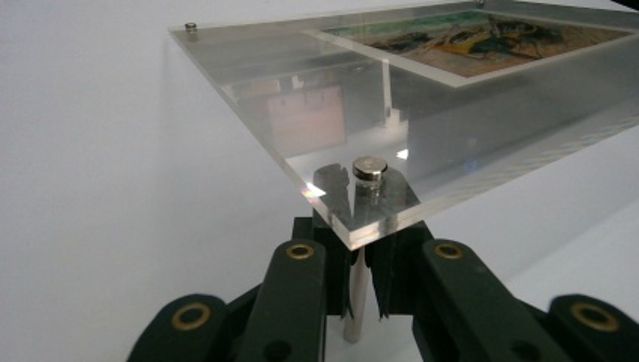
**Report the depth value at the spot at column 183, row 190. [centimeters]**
Close to 14.9 cm.

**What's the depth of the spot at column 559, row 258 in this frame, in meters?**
It's about 0.145 m away.

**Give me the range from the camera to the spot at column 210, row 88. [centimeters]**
The camera is 20.7 cm from the spot at column 210, row 88.

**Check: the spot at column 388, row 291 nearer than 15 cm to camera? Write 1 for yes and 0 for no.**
1

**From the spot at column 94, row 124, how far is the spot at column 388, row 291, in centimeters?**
It comes to 17.6 cm.

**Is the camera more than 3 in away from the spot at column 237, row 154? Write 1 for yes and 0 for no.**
1

